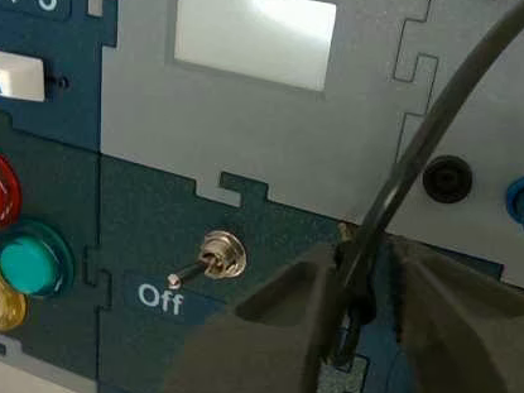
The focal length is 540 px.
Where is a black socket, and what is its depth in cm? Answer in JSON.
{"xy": [448, 175], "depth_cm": 15.2}
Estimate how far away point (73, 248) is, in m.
0.201
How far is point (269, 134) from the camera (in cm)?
16.6
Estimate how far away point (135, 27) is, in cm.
16.8
